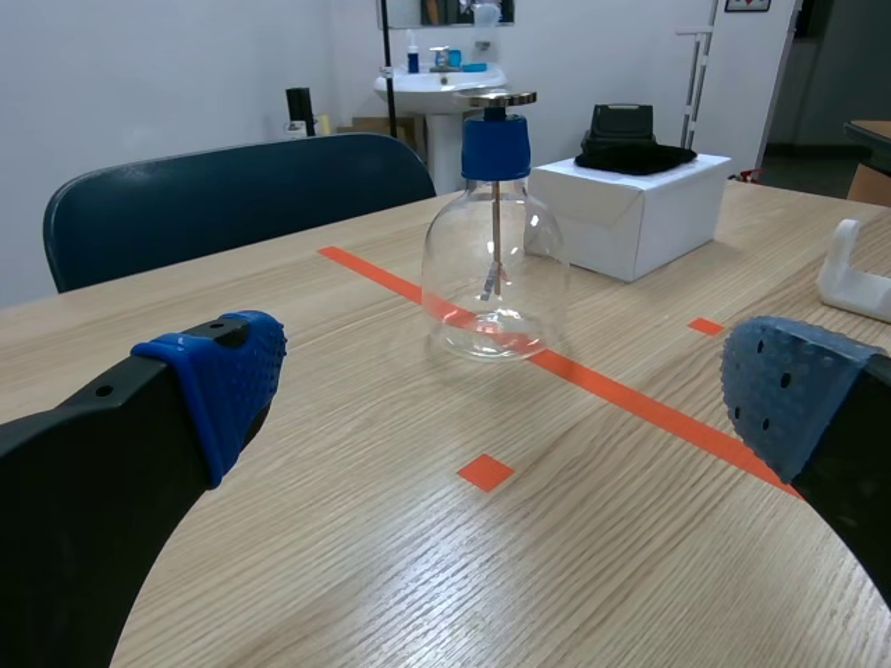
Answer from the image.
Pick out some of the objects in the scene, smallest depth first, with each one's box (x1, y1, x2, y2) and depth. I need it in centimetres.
1. clear glass bottle: [422, 109, 569, 360], 30.8 cm
2. white plastic hook: [817, 220, 891, 323], 39.8 cm
3. white box: [529, 154, 731, 281], 43.1 cm
4. black cloth: [576, 143, 697, 175], 46.9 cm
5. dark blue chair: [43, 134, 436, 292], 53.7 cm
6. black device: [285, 88, 316, 136], 175.7 cm
7. white sink: [374, 64, 507, 195], 223.4 cm
8. black device: [582, 104, 656, 153], 232.8 cm
9. blue bottle: [407, 31, 420, 74], 239.4 cm
10. silver faucet: [430, 46, 461, 72], 241.1 cm

